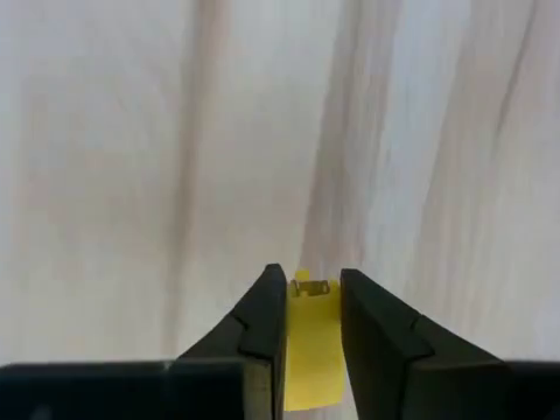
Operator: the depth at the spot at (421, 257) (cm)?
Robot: 15.0
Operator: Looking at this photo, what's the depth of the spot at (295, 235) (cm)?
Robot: 13.7
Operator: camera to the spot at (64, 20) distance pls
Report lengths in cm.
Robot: 10.8
